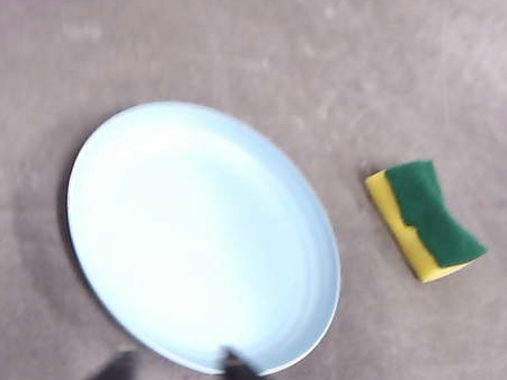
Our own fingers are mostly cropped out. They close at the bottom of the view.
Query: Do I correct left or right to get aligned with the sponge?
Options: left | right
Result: right
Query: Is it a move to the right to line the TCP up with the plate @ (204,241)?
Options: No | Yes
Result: Yes
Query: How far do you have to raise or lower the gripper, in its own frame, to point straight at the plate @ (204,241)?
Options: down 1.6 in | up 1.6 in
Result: down 1.6 in
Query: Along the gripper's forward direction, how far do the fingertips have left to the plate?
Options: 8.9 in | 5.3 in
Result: 8.9 in
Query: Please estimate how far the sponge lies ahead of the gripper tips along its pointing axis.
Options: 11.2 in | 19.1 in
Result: 11.2 in
